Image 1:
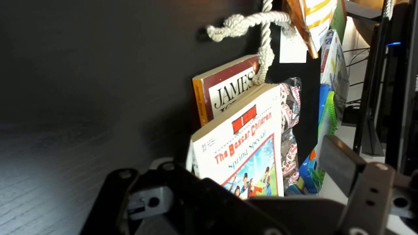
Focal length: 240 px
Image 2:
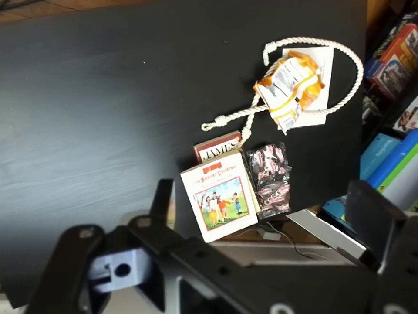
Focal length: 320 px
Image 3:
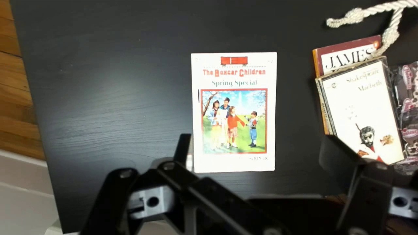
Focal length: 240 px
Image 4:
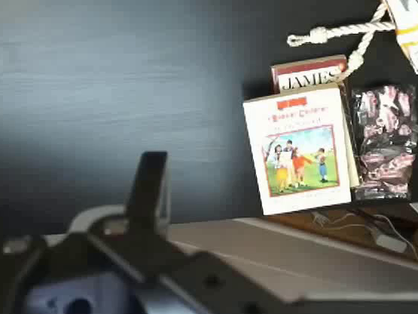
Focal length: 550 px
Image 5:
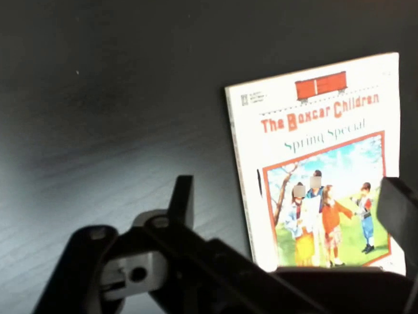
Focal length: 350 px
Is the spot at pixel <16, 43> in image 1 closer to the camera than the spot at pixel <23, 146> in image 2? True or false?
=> true
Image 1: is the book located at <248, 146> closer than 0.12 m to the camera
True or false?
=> false
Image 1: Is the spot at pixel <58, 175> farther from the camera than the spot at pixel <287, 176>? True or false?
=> false
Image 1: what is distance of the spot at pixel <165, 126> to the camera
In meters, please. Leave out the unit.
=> 0.211
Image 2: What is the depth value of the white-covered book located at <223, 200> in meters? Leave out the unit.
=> 0.713
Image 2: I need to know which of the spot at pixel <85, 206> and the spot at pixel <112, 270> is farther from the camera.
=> spot at pixel <85, 206>
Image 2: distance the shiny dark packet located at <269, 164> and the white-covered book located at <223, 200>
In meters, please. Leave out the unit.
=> 0.137
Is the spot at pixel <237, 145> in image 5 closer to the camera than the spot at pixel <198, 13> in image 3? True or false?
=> true
